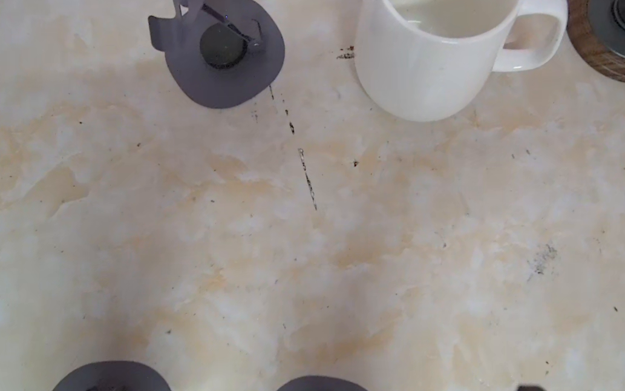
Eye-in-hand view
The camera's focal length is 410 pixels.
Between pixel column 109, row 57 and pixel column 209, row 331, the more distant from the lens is pixel column 109, row 57.
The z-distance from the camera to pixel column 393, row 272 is 26.3cm.
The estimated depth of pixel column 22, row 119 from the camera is 29.7cm.
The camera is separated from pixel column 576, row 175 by 27.1cm.
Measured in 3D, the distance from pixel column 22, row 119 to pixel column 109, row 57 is 7.2cm.
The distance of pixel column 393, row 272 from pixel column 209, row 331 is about 12.2cm.
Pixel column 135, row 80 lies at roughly 30.1cm from the camera.
